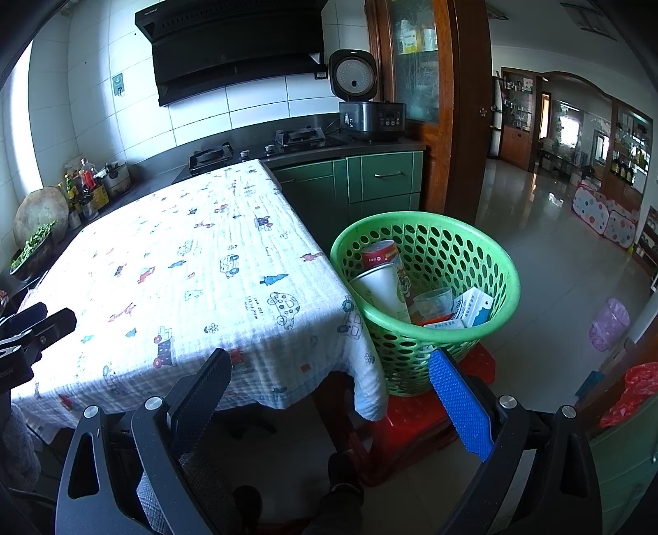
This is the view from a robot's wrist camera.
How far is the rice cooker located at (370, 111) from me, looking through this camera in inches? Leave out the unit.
34.8
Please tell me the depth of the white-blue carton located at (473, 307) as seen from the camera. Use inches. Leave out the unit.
12.6
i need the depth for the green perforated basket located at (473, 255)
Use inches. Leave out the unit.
15.0
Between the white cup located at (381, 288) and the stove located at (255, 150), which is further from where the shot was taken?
stove
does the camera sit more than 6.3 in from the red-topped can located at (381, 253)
Yes.
